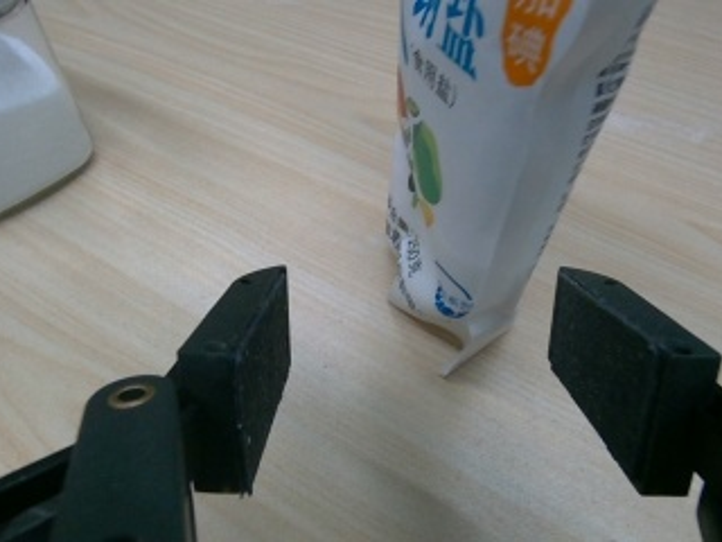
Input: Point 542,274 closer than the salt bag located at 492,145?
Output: No
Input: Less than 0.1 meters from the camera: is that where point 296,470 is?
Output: No
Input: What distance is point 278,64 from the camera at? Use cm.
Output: 27.6
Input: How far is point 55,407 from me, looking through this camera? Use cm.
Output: 14.3
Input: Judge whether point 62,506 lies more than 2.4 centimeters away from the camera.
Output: Yes
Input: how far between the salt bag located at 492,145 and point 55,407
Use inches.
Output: 5.5
